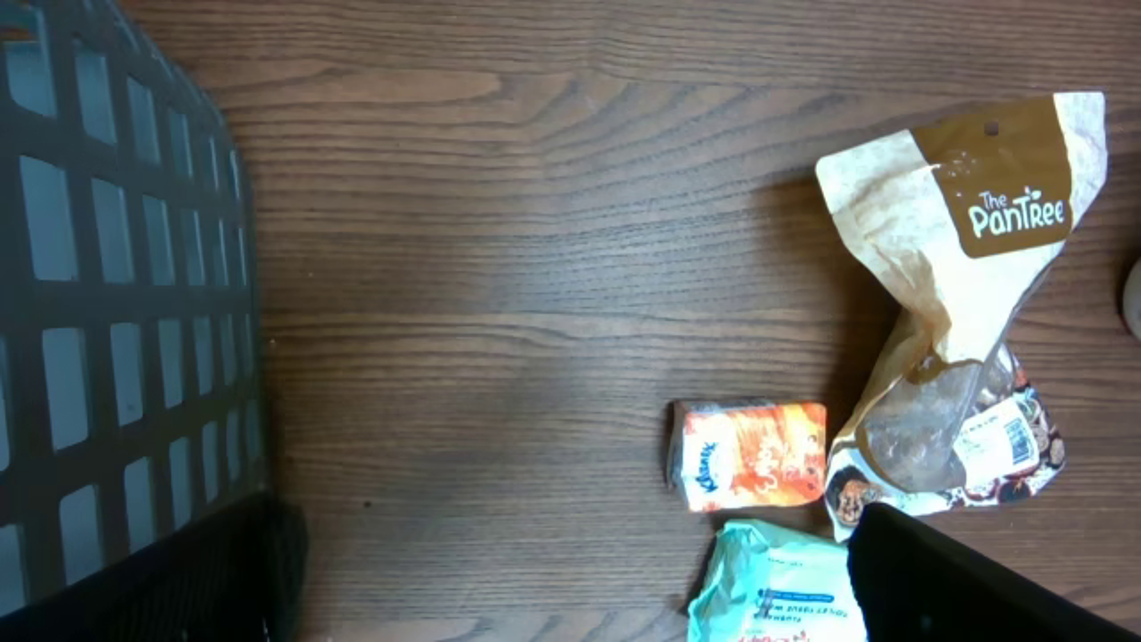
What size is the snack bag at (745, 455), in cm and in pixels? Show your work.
Physical size ≈ 7.8 cm
Edge pixels: (669, 455), (822, 455)
Apparent size = 822 - 669 = 153 px
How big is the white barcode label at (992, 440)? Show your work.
Physical size ≈ 3.5 cm
Edge pixels: (982, 412), (1005, 474)
Apparent size = sqrt((1005 - 982)^2 + (474 - 412)^2) = 66 px
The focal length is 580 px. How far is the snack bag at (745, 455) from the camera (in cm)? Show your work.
Depth = focal length * physical size / apparent size = 580 * 7.8 / 153 = 29.6 cm
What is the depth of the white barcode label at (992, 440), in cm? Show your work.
Depth = focal length * physical size / apparent size = 580 * 3.5 / 66 = 30.8 cm
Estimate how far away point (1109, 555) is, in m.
0.345
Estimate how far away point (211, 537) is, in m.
0.075
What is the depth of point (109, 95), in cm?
15.1
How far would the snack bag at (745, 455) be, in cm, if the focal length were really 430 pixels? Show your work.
Depth = focal length * physical size / apparent size = 430 * 7.8 / 153 = 21.9 cm
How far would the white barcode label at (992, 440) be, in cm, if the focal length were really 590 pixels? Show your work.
Depth = focal length * physical size / apparent size = 590 * 3.5 / 66 = 31.3 cm
